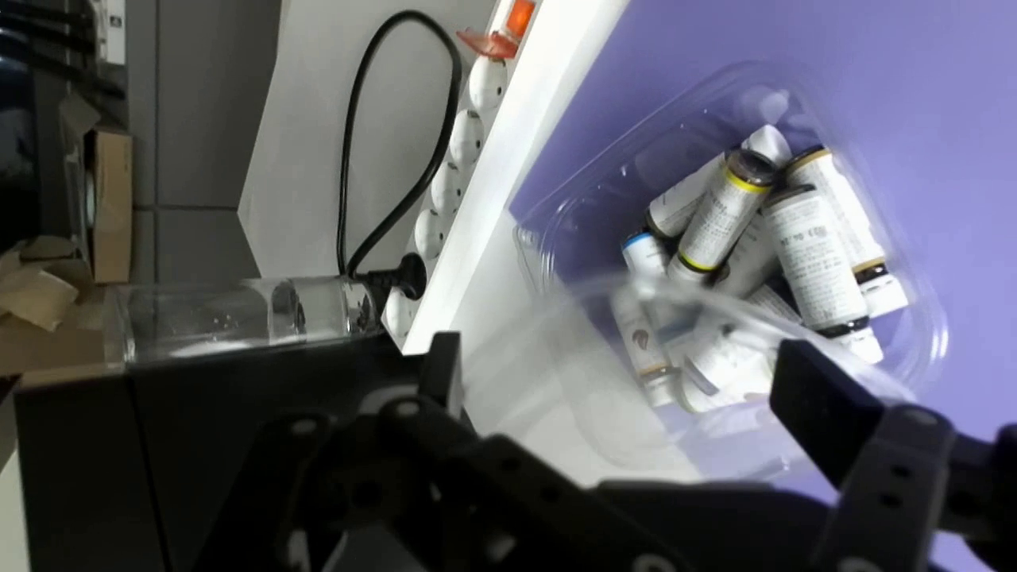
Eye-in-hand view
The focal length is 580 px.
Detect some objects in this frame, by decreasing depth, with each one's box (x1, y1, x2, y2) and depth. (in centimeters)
- cardboard box: [60, 93, 133, 284], 125.6 cm
- clear plastic container: [106, 277, 381, 365], 45.6 cm
- clear plastic container: [463, 273, 915, 482], 41.8 cm
- white perforated rack: [382, 0, 529, 353], 41.5 cm
- clear plastic container: [510, 62, 948, 395], 40.5 cm
- orange plastic part: [456, 29, 519, 60], 39.6 cm
- white perforated rack: [382, 0, 628, 354], 38.5 cm
- small labeled bottle: [610, 288, 675, 407], 33.6 cm
- small labeled bottle: [622, 229, 669, 277], 33.1 cm
- small labeled bottle: [646, 125, 791, 238], 32.0 cm
- small labeled bottle: [677, 284, 801, 413], 29.2 cm
- small labeled bottle: [713, 212, 779, 298], 28.2 cm
- small labeled bottle: [675, 149, 777, 273], 26.9 cm
- small labeled bottle: [785, 146, 908, 318], 24.8 cm
- small labeled bottle: [763, 184, 883, 363], 24.3 cm

